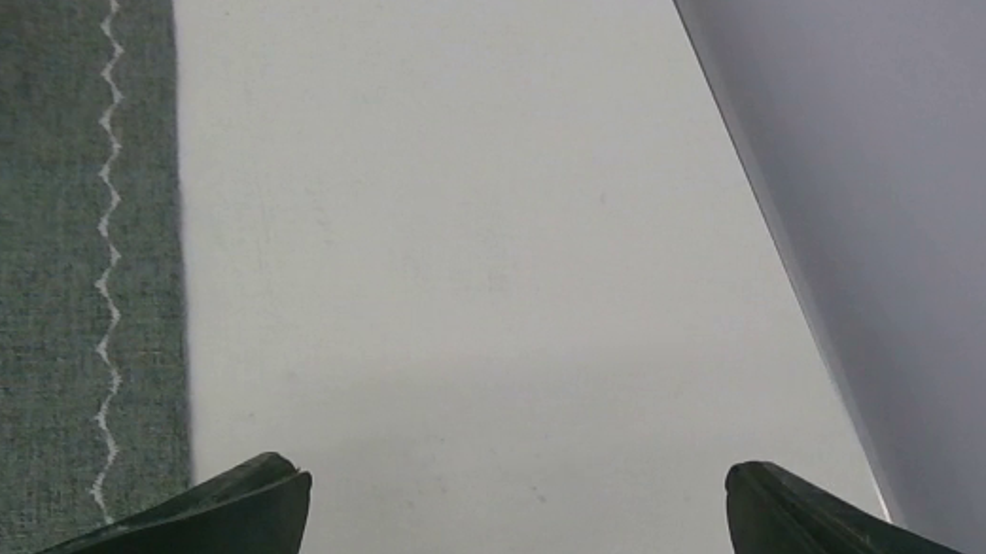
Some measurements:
Along the tool axis, the grey placemat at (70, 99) sits beyond the tool tip by 16 centimetres.
To reach the grey placemat, the hand has to go left.
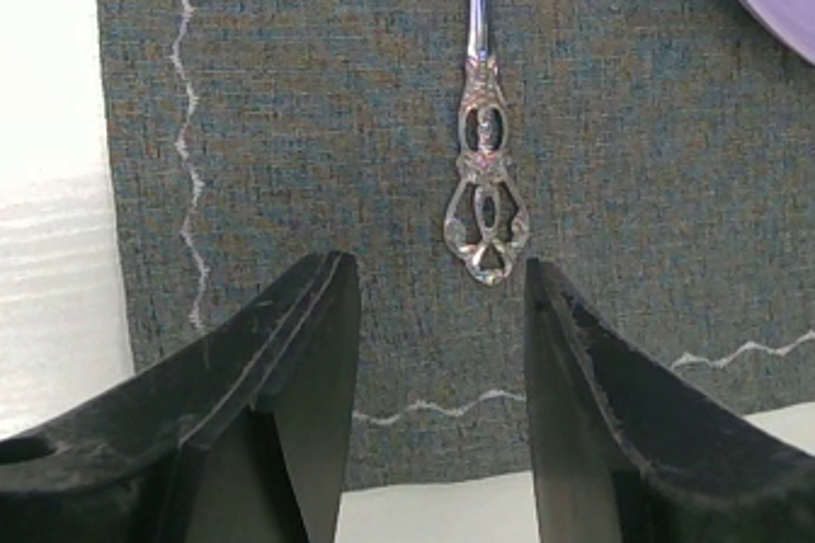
Along the tool axis, the grey placemat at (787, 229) sits beyond the tool tip by 10 centimetres.
To reach the grey placemat, the hand has to go right.
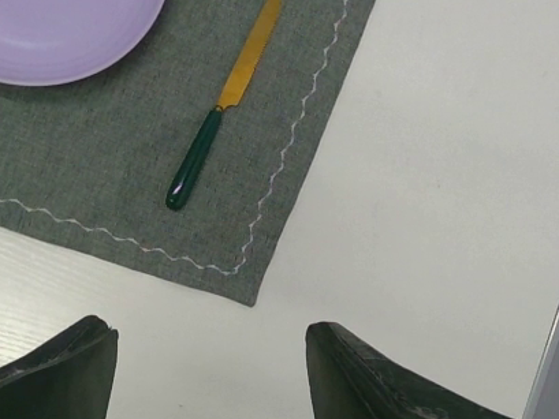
Along the tool axis, the placemat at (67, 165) sits beyond the tool tip by 23 centimetres.
To reach the purple plate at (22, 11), the hand has to go left.
